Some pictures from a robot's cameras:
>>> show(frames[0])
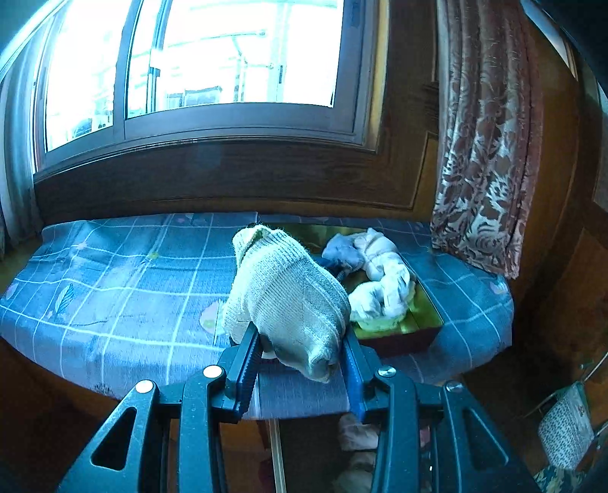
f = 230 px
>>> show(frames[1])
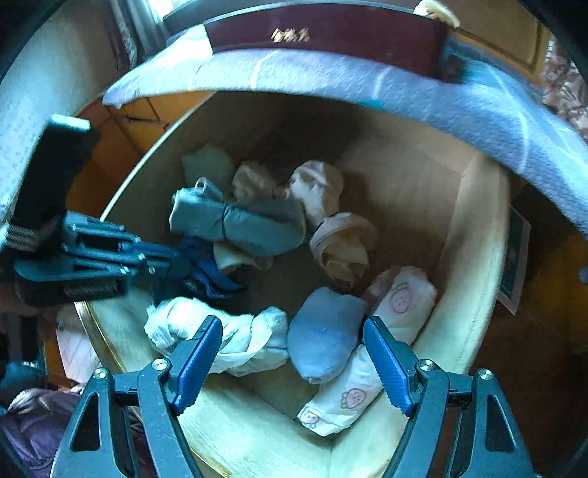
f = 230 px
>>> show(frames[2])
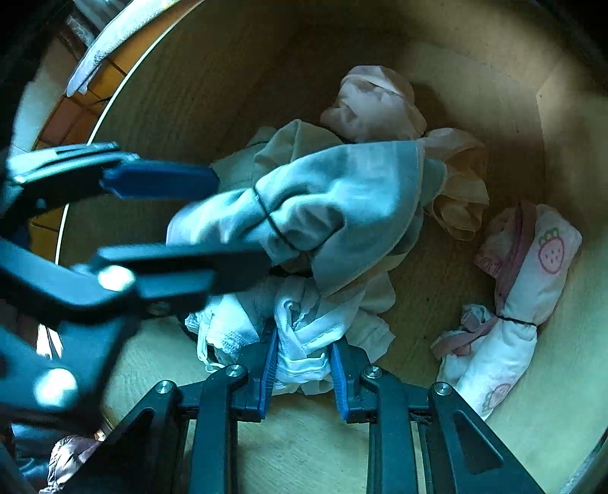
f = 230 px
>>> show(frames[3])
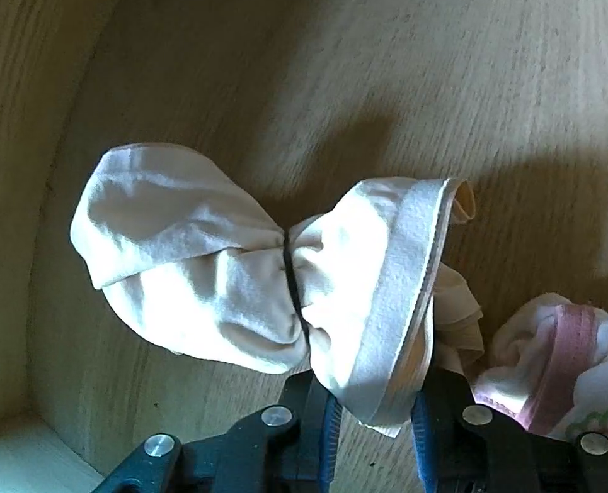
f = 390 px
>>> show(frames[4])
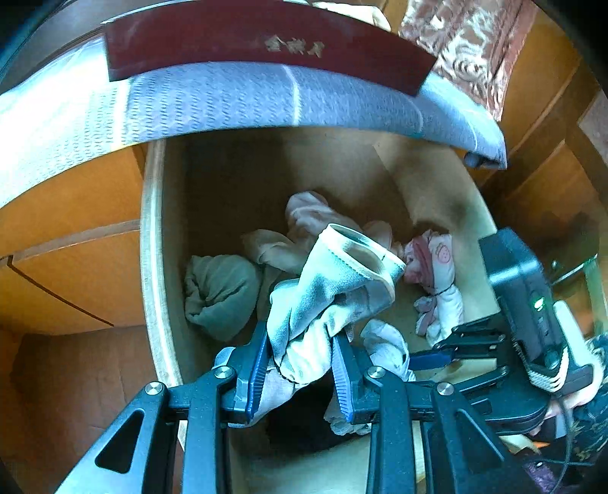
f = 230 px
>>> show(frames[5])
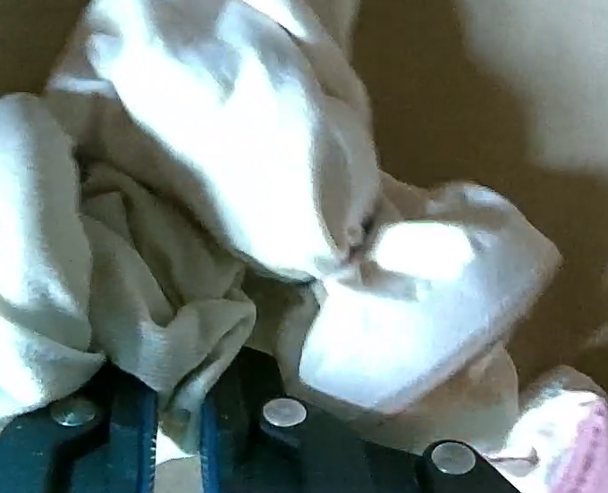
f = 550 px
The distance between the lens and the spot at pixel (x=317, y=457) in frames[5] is 7.6 cm.
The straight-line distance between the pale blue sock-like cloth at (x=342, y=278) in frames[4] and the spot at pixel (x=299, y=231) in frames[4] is 12.8 cm.
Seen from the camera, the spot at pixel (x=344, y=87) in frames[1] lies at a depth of 11.1 cm.
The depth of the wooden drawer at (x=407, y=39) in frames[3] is 36.4 cm.
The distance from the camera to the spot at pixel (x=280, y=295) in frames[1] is 23.8 cm.
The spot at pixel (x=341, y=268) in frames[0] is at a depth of 35.0 cm.
